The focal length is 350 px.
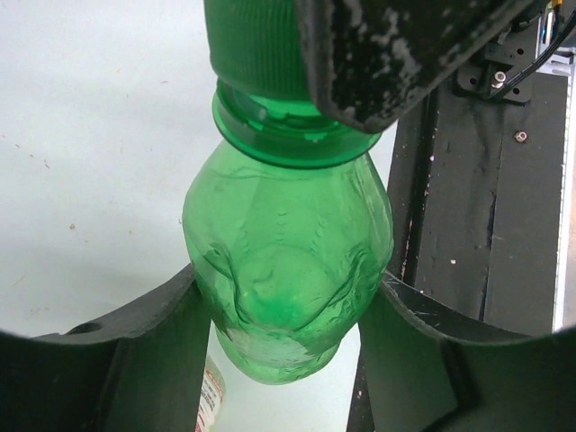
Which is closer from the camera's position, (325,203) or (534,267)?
(325,203)

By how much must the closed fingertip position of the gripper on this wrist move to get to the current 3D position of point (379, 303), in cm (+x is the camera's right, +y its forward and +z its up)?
(2.7, -4.8, -0.7)

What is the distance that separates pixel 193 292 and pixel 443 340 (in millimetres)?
72

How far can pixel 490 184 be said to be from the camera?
30.3cm

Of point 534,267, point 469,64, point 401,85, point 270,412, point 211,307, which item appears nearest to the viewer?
point 401,85

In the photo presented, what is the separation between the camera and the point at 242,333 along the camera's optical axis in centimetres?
10.5

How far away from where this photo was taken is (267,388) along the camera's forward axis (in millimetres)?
271

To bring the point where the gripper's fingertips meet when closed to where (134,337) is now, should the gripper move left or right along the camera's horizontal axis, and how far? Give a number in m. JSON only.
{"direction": "left", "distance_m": 0.028}

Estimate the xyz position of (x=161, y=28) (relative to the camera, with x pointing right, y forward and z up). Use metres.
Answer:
(-0.117, 0.316, 0.172)

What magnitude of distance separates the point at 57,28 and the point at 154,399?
14.26 inches

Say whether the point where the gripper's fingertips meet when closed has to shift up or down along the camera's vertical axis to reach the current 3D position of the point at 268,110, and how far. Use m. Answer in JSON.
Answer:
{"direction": "up", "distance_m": 0.038}

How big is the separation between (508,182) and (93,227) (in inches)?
13.88

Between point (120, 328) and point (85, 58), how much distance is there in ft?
1.051

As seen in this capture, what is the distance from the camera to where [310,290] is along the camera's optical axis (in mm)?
89

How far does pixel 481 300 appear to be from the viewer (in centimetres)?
28.6

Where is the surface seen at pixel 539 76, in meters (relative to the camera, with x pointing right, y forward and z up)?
(0.230, 0.322, 0.131)

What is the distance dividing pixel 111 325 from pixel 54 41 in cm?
33.9

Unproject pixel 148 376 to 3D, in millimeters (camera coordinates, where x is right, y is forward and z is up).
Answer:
(-29, 71, -32)

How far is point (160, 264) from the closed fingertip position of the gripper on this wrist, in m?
0.169

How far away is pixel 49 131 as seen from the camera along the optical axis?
29.5cm

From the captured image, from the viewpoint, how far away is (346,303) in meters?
0.097

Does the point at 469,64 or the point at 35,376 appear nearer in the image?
the point at 35,376

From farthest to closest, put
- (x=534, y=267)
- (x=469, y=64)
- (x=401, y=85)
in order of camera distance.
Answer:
(x=469, y=64), (x=534, y=267), (x=401, y=85)

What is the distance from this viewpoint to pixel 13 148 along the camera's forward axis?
0.291m

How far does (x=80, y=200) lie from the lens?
28.7 cm

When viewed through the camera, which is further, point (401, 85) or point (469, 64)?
point (469, 64)
